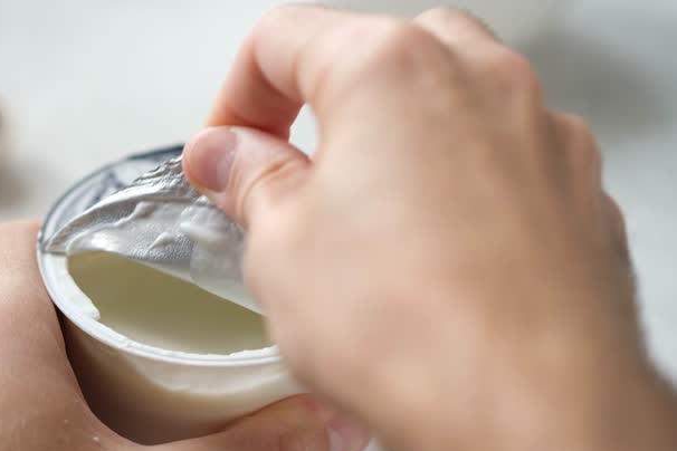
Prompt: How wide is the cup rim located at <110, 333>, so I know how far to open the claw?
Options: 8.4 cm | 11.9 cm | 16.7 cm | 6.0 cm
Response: 8.4 cm

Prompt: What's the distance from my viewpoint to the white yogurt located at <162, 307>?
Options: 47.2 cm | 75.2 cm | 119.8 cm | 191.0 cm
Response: 47.2 cm

